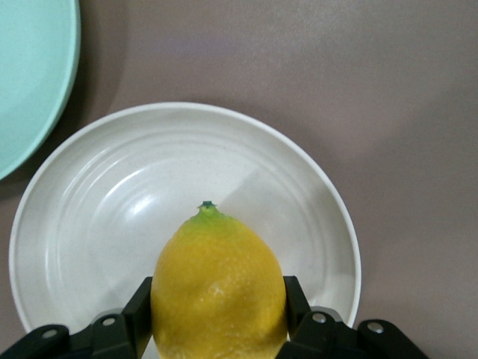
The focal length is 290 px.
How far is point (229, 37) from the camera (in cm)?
14.6
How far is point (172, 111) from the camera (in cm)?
14.9
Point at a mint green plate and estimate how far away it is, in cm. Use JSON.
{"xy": [40, 29], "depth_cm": 15.4}
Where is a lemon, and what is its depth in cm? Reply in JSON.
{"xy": [218, 288], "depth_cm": 10.8}
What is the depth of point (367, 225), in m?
0.160
